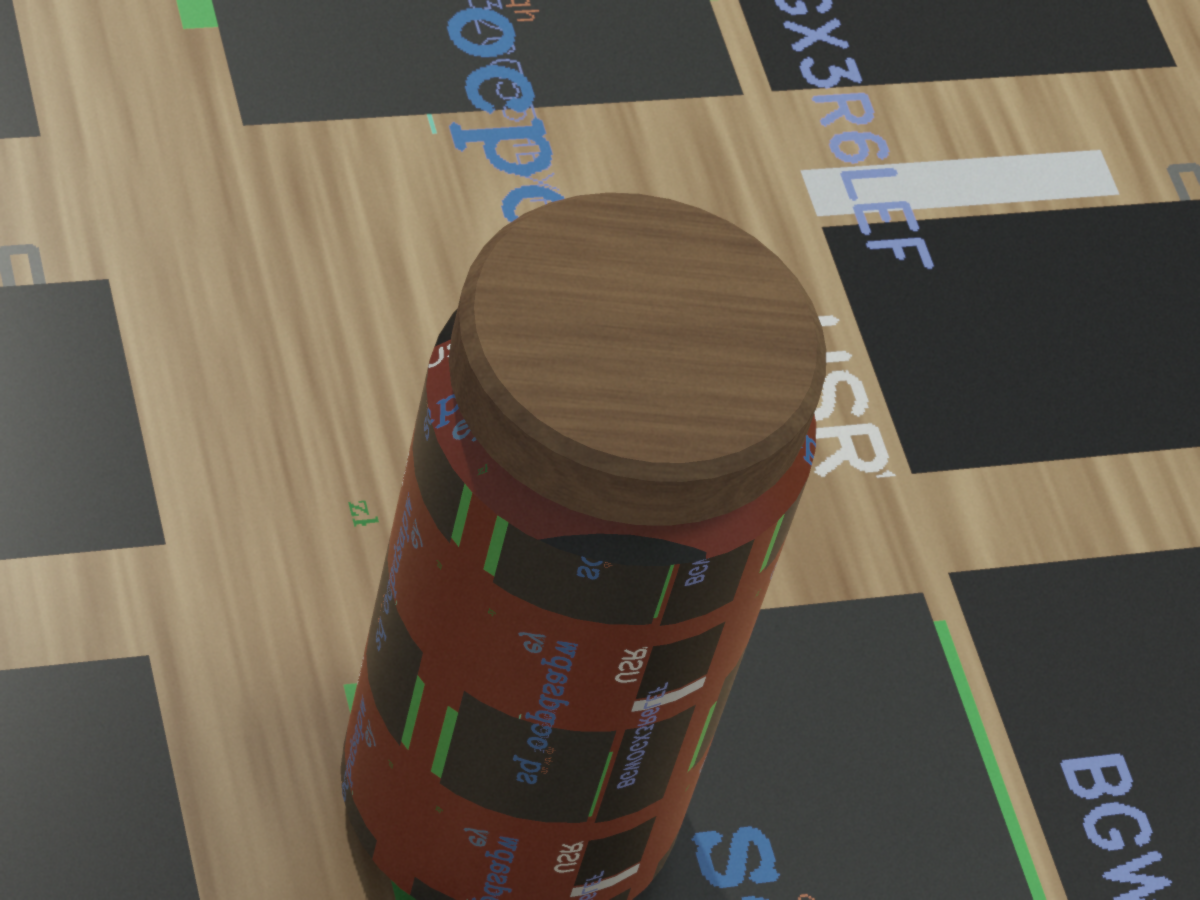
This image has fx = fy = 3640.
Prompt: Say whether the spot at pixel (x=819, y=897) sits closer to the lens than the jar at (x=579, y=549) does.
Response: No

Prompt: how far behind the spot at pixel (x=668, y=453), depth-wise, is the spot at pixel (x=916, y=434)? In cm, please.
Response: About 19.2 cm

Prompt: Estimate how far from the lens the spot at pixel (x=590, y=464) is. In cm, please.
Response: About 54.1 cm

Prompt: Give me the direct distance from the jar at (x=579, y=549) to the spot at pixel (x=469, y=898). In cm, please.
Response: About 10.3 cm

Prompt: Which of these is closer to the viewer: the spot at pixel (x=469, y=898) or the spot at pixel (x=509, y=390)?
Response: The spot at pixel (x=509, y=390)

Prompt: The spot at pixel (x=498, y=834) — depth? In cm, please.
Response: About 61.6 cm

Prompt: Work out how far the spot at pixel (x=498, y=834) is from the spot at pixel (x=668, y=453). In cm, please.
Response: About 10.1 cm

